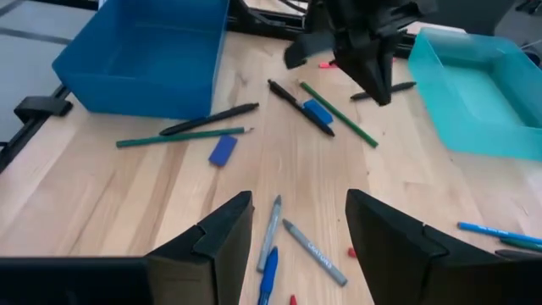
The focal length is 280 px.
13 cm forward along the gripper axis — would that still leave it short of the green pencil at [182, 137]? yes
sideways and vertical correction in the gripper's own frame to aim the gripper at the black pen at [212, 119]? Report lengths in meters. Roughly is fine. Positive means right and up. -0.09, -0.03
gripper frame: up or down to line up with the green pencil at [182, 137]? down
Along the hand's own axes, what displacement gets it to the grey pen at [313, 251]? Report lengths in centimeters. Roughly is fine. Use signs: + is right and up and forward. 3, -14, 13
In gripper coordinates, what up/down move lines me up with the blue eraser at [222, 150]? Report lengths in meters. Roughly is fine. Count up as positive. -0.06
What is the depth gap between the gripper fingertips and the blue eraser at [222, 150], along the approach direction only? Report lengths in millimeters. 229
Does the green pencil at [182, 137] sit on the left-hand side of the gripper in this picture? yes
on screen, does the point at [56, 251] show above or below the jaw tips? below
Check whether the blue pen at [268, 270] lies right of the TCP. no
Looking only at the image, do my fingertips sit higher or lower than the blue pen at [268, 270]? higher
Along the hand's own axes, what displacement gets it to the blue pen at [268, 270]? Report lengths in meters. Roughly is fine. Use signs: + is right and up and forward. -0.01, -0.14, 0.11
